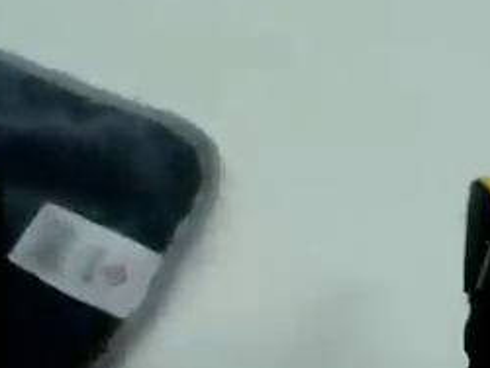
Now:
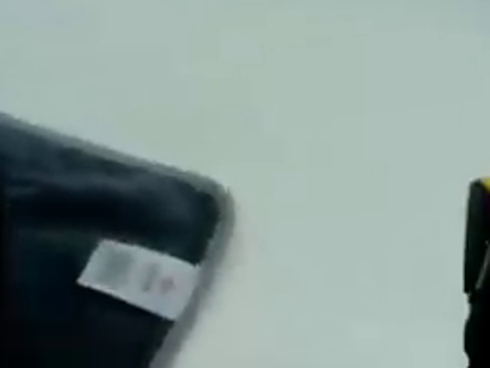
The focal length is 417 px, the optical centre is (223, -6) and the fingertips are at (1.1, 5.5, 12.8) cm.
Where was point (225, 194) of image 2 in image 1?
[210, 146]
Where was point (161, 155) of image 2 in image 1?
[140, 88]
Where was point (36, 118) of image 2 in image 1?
[4, 42]
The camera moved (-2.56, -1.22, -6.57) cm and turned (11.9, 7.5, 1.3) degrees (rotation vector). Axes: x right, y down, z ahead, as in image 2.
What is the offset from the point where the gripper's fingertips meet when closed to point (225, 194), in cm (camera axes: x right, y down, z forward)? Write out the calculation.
Match in image 1: (210, 146)
Lens distortion: too large to triangulate
Depth by eye: about 22.0 cm
Right of the camera: about 0.2 cm
Down from the camera: about 11.5 cm
Offset = (right, down, depth) - fingertips = (0.2, 11.5, 22.0) - (1.1, 5.5, 12.8) = (-0.9, 6.0, 9.2) cm
Is that point where the fingertips would close? no
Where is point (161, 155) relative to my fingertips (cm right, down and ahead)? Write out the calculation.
Match in image 1: (140, 88)
Lens distortion: significant, but it mostly cancels in the depth
Corrected for the turn = (140, 88) rotated by (-11.9, -7.5, -1.3) degrees = (76, 193)
Shift in x = 76 - 161 = -85 px
Pixels from centre = 76 - 223 = -147 px
Depth = (focal length * move right - pixels from centre * move ahead) / shift = (417 * (-2.56) - (-147) * (-6.57)) / (-85) = (-1067.52 - 965.79) / (-85) = -2033.31 / (-85) = 23.9 cm
Right of the camera: about -3.8 cm
Down from the camera: about 9.9 cm
Offset = (right, down, depth) - fingertips = (-3.8, 9.9, 23.9) - (1.1, 5.5, 12.8) = (-4.9, 4.4, 11.1) cm
Is that point where the fingertips would close? no
